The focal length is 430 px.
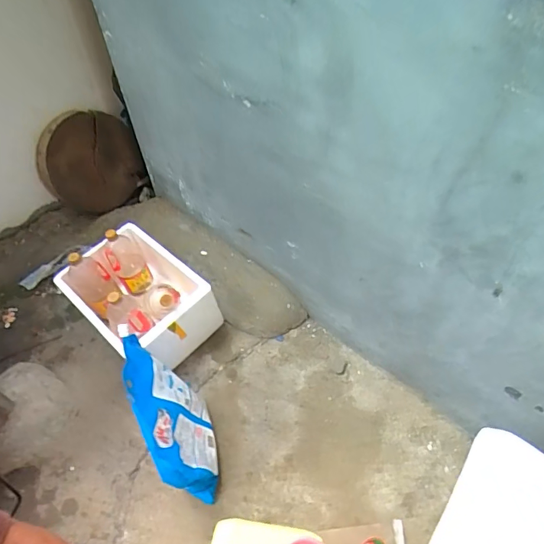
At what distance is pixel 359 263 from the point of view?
1073mm

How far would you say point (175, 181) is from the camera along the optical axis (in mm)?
1599

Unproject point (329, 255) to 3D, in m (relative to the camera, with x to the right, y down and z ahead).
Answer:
(0.155, -0.045, 1.169)

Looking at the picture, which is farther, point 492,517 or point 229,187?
point 229,187

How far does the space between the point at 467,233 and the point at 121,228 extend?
106.6 cm

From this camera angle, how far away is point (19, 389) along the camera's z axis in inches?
52.79

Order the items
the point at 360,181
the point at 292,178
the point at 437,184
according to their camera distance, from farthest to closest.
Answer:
the point at 292,178 → the point at 360,181 → the point at 437,184

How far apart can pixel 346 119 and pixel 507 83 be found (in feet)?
1.008

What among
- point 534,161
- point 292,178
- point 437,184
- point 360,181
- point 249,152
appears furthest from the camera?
point 249,152

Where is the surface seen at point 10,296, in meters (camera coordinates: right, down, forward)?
(-0.976, 0.092, 1.619)

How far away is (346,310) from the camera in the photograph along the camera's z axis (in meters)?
1.274

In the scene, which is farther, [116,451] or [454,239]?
[116,451]

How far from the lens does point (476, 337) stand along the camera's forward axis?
3.084ft

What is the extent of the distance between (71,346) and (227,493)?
73.2 cm

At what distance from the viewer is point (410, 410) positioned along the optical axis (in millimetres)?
1225

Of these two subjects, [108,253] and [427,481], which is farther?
[108,253]

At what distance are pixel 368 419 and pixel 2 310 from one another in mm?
1323

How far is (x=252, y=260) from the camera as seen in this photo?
1.462 m

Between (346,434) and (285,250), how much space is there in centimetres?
55.4

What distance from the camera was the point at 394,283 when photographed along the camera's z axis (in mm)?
1021

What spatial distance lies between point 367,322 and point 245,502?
0.581 meters

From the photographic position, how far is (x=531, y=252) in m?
0.728

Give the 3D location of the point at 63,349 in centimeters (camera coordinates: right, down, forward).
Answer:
(-70.5, 26.1, 146.7)
